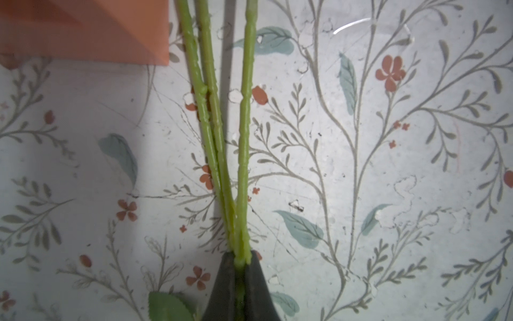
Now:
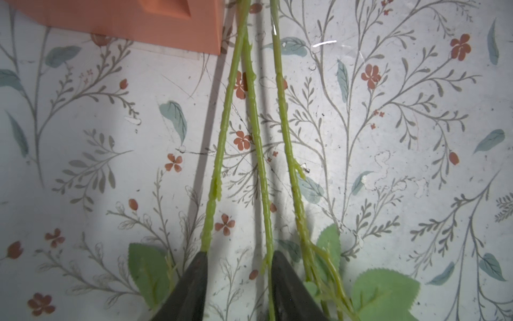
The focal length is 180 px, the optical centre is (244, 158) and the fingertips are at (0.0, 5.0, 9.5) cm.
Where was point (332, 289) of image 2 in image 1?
out of view
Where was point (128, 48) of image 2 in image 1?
[47, 68]
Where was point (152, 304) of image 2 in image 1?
out of view
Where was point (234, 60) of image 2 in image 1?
[189, 69]
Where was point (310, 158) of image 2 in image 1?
[304, 193]
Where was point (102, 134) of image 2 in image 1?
[34, 183]
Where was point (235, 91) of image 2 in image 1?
[195, 114]
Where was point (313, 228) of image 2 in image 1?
[310, 277]
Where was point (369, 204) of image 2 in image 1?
[386, 245]
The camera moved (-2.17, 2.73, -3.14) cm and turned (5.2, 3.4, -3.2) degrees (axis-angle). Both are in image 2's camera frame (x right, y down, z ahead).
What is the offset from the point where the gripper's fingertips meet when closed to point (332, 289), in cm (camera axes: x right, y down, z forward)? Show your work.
Match in image 1: out of view, so can't triangulate
Depth ≈ 12.8 cm
Right of the camera ≈ 6.3 cm
Down from the camera ≈ 8.7 cm
Offset = (right, down, depth) − fingertips = (6.3, 8.7, 12.8) − (0.0, 5.0, 9.5) = (6.3, 3.7, 3.3) cm
If I closed now, would that point be between the fingertips? no
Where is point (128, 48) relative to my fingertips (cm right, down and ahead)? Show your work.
Match in image 1: (47, 68)
Lens distortion: small
Without the rotation = (47, 68) rotated by (-5.2, -3.4, 3.2) degrees = (37, 71)
Disparity in x = 37 − 128 = -91 px
Pixels from centre = 37 − 244 = -207 px
Depth = (focal length × move right − pixels from centre × move ahead) ÷ disparity = (180 × (-2.17) − (-207) × (-3.14)) ÷ (-91) = (-390.6 − 649.98) ÷ (-91) = -1040.58 ÷ (-91) = 11.4 cm
Right of the camera ≈ -7.3 cm
Down from the camera ≈ -6.6 cm
Offset = (right, down, depth) − fingertips = (-7.3, -6.6, 11.4) − (0.0, 5.0, 9.5) = (-7.3, -11.6, 1.9) cm
If I closed now, would that point be between the fingertips? no
